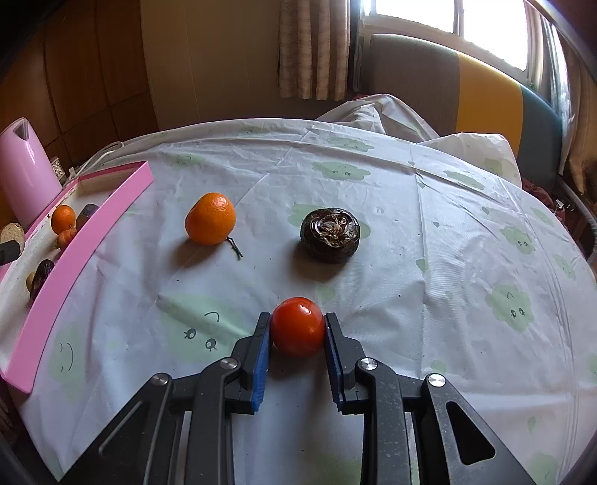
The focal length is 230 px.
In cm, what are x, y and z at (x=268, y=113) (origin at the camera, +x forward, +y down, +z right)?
(108.9, -82.4, -16.1)

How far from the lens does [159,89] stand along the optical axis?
1.070 meters

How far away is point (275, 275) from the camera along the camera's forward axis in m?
0.149

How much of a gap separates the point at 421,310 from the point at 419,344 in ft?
0.078

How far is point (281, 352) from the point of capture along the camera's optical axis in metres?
0.112

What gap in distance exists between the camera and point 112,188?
24.3 cm

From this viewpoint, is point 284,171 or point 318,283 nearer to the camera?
point 318,283

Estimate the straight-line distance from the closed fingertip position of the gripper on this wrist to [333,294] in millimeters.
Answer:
28

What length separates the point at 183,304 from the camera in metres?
0.132

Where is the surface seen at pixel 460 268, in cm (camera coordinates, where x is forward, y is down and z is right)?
(14.9, 0.6, 13.0)

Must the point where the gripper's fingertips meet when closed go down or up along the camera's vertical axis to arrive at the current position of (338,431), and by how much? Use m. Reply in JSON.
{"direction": "down", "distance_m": 0.043}

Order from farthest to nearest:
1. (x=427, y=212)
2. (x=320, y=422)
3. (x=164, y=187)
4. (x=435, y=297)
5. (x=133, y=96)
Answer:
(x=133, y=96)
(x=164, y=187)
(x=427, y=212)
(x=435, y=297)
(x=320, y=422)

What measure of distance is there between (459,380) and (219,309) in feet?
0.491

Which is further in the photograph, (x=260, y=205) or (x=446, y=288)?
(x=260, y=205)

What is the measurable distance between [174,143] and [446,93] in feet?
3.207

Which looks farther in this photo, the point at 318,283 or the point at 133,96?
the point at 133,96

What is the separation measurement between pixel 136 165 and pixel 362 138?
34.0 cm

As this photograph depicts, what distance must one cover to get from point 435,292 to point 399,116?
0.650m

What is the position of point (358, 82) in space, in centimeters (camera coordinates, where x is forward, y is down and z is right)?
(80.5, -83.0, 28.5)

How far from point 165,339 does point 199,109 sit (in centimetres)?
157.0

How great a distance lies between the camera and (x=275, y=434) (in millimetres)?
83

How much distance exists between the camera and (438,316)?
0.123m

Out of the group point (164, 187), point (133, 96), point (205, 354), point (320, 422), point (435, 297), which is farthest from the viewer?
point (133, 96)

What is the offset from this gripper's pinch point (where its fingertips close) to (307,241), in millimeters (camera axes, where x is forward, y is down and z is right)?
(20, -48, 6)

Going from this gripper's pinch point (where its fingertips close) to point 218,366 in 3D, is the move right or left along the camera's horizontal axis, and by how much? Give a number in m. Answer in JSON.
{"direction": "left", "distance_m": 0.030}

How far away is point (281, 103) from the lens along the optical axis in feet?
3.356

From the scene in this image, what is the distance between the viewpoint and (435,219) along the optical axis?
189mm
